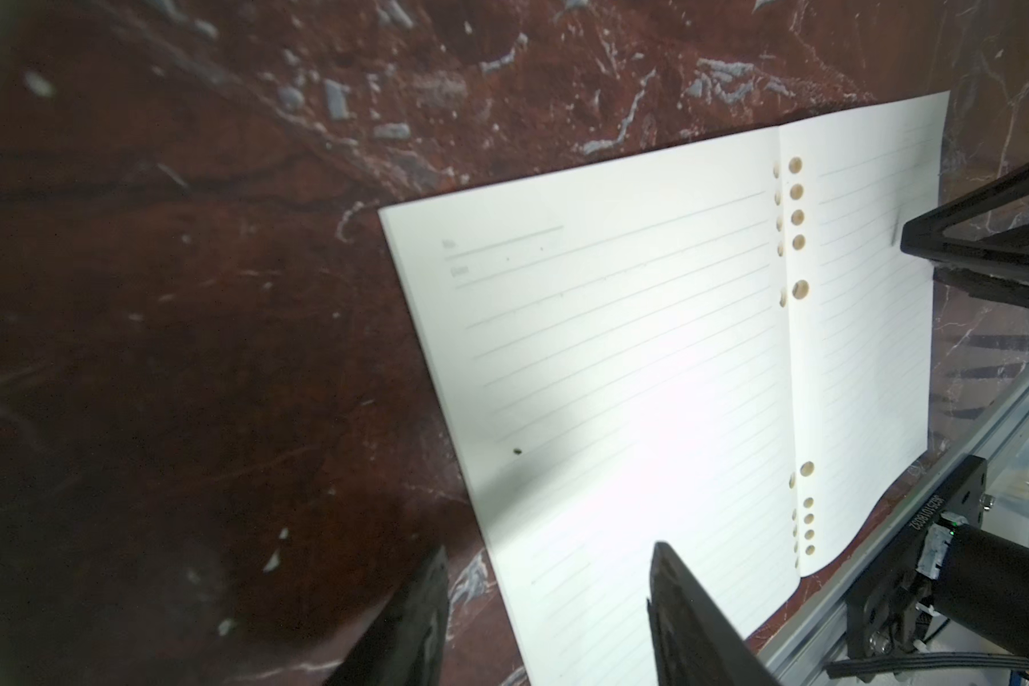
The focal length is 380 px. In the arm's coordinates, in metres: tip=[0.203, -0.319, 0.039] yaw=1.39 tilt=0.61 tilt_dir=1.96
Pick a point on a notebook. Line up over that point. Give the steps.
Notebook: pixel (672, 310)
Going straight down, the gripper lands at: (506, 508)
Gap right in the image ~ 0.066 m
Gap up in the image ~ 0.053 m
Image right, in the arm's axes = (cos(yaw), sin(yaw)) = (cos(1.39), sin(1.39)) = (0.180, 0.984)
Image up, in the arm's axes = (-sin(yaw), cos(yaw)) = (-0.984, 0.180)
Move = gap right * image right + gap up * image up = 0.066 * (0.180, 0.984) + 0.053 * (-0.984, 0.180) = (-0.040, 0.074) m
Goal = tip + move = (0.203, -0.319) + (-0.040, 0.074) = (0.163, -0.245) m
Length of the move = sqrt((-0.040)**2 + 0.074**2) = 0.084 m
Lined up before moving (within 0.02 m)? 0.084 >= 0.02, so no
